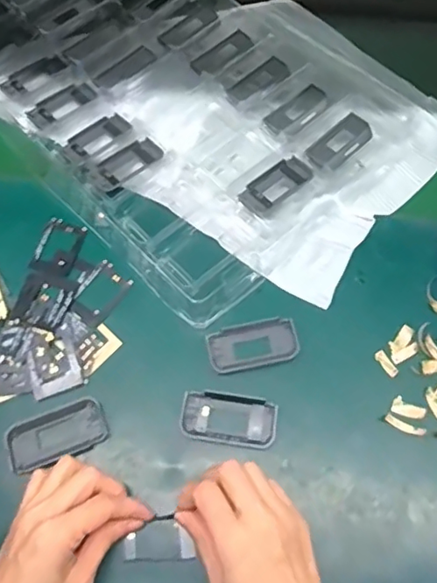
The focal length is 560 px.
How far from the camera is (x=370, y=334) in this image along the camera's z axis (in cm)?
48.7

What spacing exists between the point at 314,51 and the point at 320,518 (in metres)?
0.490

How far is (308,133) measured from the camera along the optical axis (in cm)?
56.2

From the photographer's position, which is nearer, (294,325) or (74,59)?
(294,325)

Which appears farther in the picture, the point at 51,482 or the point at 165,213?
the point at 165,213

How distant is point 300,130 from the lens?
563 millimetres

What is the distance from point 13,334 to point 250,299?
0.207 m

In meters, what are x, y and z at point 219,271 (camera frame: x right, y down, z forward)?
(0.001, -0.018, 0.492)

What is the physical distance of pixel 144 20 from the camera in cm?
63.5

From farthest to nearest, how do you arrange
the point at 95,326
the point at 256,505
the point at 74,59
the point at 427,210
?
the point at 74,59
the point at 427,210
the point at 95,326
the point at 256,505

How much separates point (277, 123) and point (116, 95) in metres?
0.178

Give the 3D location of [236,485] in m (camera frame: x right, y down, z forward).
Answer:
(0.013, 0.133, 0.402)

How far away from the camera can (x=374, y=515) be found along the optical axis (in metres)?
0.439

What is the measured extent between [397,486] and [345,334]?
12.4 centimetres

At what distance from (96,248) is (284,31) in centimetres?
34.5

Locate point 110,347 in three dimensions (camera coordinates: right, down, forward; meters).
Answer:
(-0.092, 0.047, 0.492)

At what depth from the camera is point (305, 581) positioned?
380mm

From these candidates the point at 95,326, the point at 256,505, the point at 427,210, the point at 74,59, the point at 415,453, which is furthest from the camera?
the point at 74,59

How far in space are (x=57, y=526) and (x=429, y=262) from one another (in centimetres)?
37.1

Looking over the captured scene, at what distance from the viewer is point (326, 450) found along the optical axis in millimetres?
454

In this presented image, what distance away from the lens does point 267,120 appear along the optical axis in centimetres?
57.6

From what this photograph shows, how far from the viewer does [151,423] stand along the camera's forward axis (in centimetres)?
46.9

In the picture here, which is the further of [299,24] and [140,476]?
[299,24]
